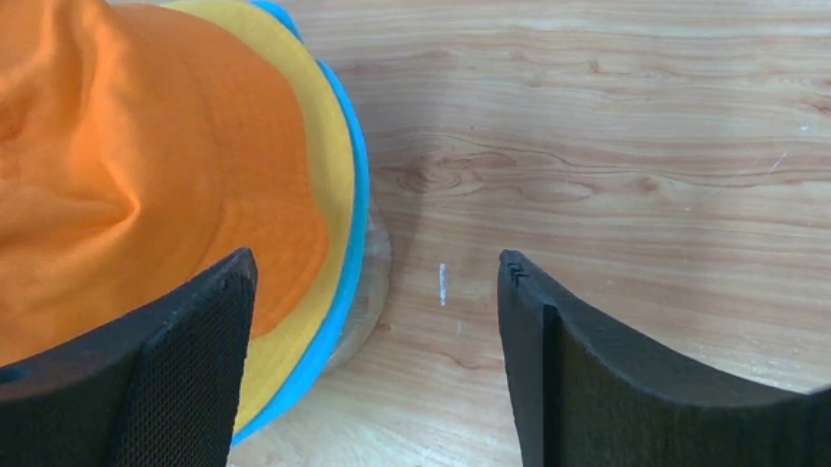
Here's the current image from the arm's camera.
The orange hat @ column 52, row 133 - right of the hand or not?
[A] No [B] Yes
A

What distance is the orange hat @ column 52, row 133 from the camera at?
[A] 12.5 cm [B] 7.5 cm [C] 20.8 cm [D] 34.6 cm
C

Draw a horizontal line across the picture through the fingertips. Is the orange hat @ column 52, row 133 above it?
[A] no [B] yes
B

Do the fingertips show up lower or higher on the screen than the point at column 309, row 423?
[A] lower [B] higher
B

